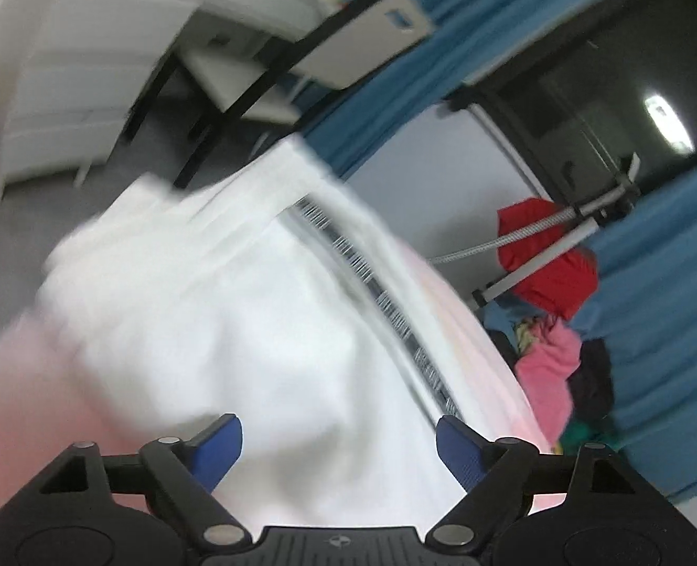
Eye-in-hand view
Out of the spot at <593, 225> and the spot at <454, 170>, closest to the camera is the spot at <593, 225>.
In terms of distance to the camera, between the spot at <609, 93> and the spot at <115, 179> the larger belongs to the spot at <609, 93>.
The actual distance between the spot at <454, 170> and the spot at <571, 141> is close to 54 centimetres.
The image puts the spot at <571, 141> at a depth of 138 centimetres.
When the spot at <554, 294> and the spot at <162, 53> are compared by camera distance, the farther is the spot at <554, 294>.
